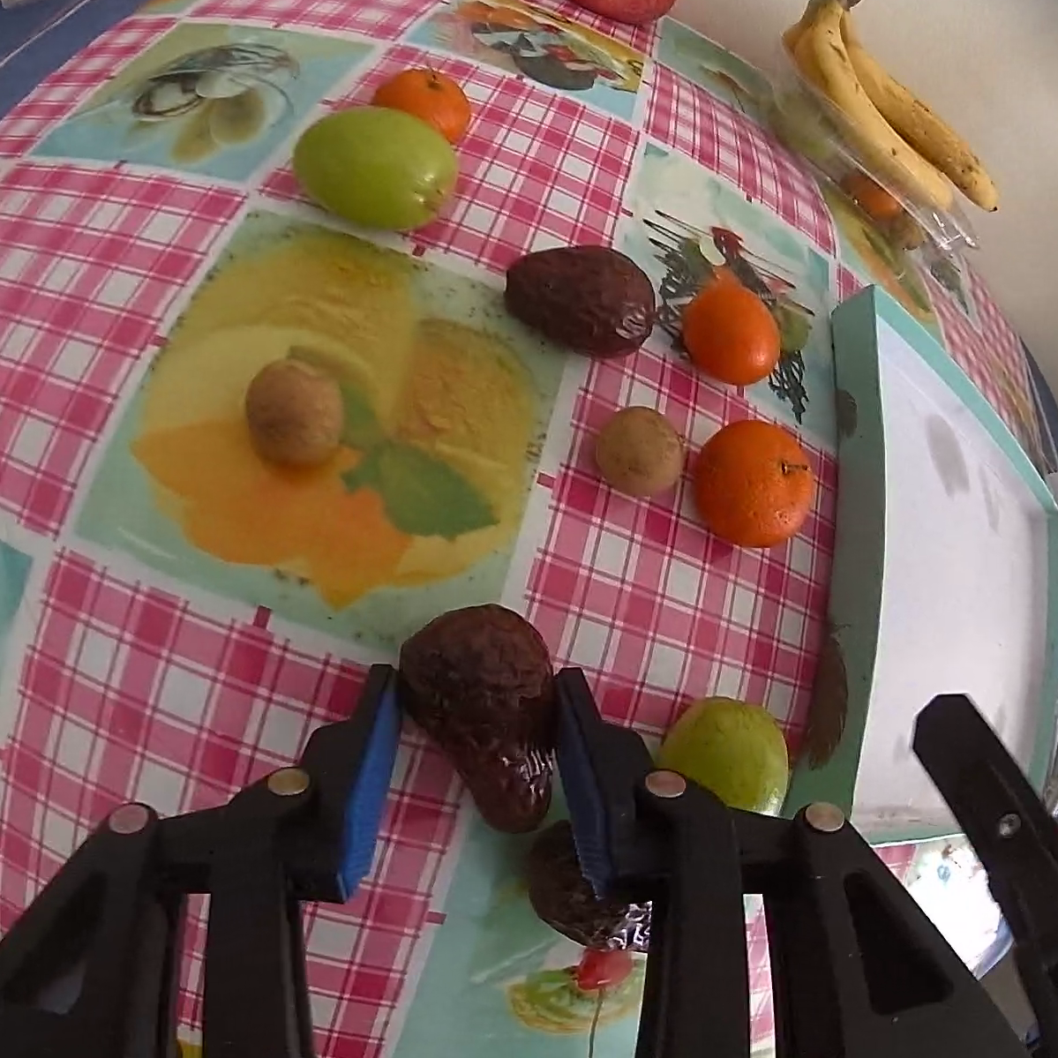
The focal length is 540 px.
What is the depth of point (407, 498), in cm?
13.8
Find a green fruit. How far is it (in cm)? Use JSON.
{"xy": [374, 165], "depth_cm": 12.2}
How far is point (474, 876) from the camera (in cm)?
12.3
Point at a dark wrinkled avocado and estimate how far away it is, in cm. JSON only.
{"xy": [477, 674], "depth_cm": 10.7}
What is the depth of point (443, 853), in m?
0.122
